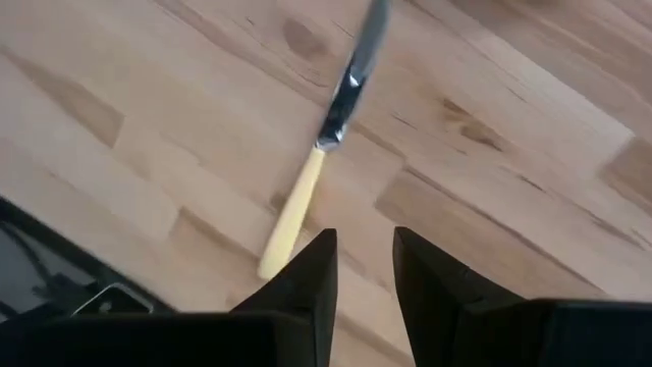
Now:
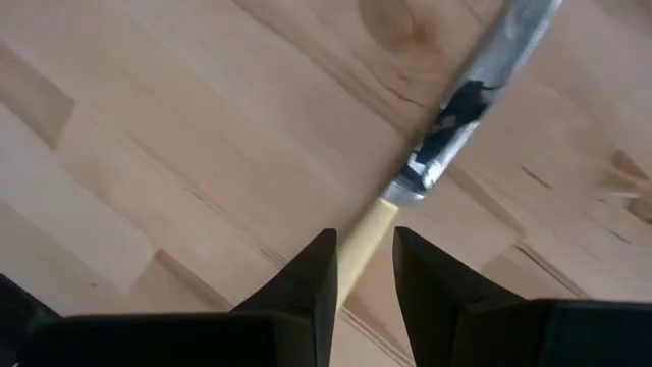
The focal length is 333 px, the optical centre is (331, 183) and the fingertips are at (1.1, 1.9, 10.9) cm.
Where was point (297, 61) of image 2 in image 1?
[253, 71]
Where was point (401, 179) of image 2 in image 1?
[323, 134]
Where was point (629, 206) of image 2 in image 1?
[462, 132]
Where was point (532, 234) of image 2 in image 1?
[411, 159]
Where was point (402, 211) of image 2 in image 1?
[328, 154]
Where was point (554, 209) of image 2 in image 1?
[420, 140]
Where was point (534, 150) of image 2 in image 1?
[399, 104]
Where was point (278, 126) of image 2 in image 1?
[244, 111]
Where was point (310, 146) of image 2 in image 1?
[265, 120]
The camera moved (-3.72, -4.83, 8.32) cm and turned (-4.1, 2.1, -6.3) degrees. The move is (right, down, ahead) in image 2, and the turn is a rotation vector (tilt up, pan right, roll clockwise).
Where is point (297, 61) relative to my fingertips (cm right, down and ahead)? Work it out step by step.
In image 1: (253, 71)
Lens distortion: small
Corrected for the turn = (253, 71) rotated by (4.1, -2.1, 6.3) degrees = (252, 34)
Shift in x = 252 - 297 = -45 px
Pixels from centre = 252 - 331 = -79 px
Depth = (focal length * move right - pixels from centre * move ahead) / shift = (333 * (-3.72) - (-79) * 8.32) / (-45) = (-1238.76 - (-657.28)) / (-45) = -581.48 / (-45) = 12.9 cm
Right of the camera = (x - centre x) * depth / focal length = (297 - 331) * 12.9 / 333 = -1.3 cm
Down from the camera = (y - centre y) * depth / focal length = (61 - 183) * 12.9 / 333 = -4.7 cm
From the fingertips = (right, down, depth) - fingertips = (-1.3, -4.7, 12.9) - (1.1, 1.9, 10.9) = (-2.4, -6.6, 2.0) cm
Between the fingers? no
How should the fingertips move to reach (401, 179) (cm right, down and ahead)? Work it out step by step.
In image 1: (323, 134)
Lens distortion: small
Corrected for the turn = (323, 134) rotated by (4.1, -2.1, 6.3) degrees = (317, 108)
Shift in x = 317 - 401 = -84 px
Pixels from centre = 317 - 331 = -14 px
Depth = (focal length * move right - pixels from centre * move ahead) / shift = (333 * (-3.72) - (-14) * 8.32) / (-84) = (-1238.76 - (-116.48)) / (-84) = -1122.28 / (-84) = 13.4 cm
Right of the camera = (x - centre x) * depth / focal length = (401 - 331) * 13.4 / 333 = 2.8 cm
Down from the camera = (y - centre y) * depth / focal length = (179 - 183) * 13.4 / 333 = -0.2 cm
From the fingertips = (right, down, depth) - fingertips = (2.8, -0.2, 13.4) - (1.1, 1.9, 10.9) = (1.7, -2.1, 2.5) cm
Between the fingers? no
